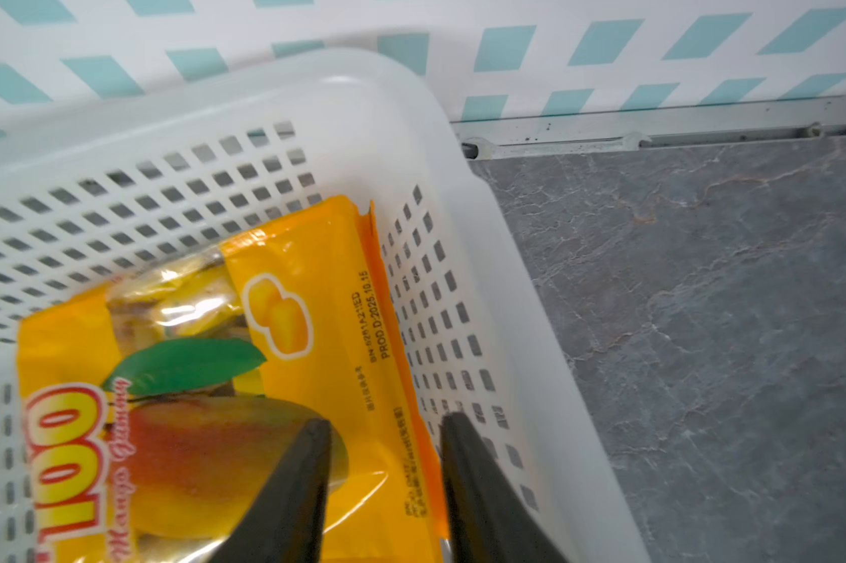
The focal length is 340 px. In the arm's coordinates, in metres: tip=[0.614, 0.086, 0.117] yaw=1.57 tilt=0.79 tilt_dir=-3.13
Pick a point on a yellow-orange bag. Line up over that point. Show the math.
Yellow-orange bag: pixel (176, 373)
Spot straight below the gripper: (388, 430)
Error right in the image ≈ -0.081 m
Error up in the image ≈ 0.018 m
Image right, in the arm's axes = (cos(yaw), sin(yaw)) = (cos(1.57), sin(1.57)) = (0.001, 1.000)
Image up, in the arm's axes = (-sin(yaw), cos(yaw)) = (-1.000, 0.001)
Move = error right × image right + error up × image up = -0.081 × (0.001, 1.000) + 0.018 × (-1.000, 0.001) = (-0.018, -0.081) m
Target = tip + move = (0.614, 0.086) + (-0.018, -0.081) = (0.596, 0.005) m
Length of the move = √((-0.018)² + (-0.081)²) = 0.083 m
Already lined up (within 0.02 m)? 0.083 ≥ 0.02, so no
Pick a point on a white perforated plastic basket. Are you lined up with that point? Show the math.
White perforated plastic basket: pixel (59, 207)
Spot straight below the gripper: (388, 430)
Error right in the image ≈ -0.136 m
Error up in the image ≈ 0.078 m
Image right, in the arm's axes = (cos(yaw), sin(yaw)) = (cos(1.57), sin(1.57)) = (0.001, 1.000)
Image up, in the arm's axes = (-sin(yaw), cos(yaw)) = (-1.000, 0.001)
Move = error right × image right + error up × image up = -0.136 × (0.001, 1.000) + 0.078 × (-1.000, 0.001) = (-0.078, -0.136) m
Target = tip + move = (0.614, 0.086) + (-0.078, -0.136) = (0.536, -0.050) m
Length of the move = √((-0.078)² + (-0.136)²) = 0.157 m
Lined up (within 0.02 m)? 0.157 ≥ 0.02, so no
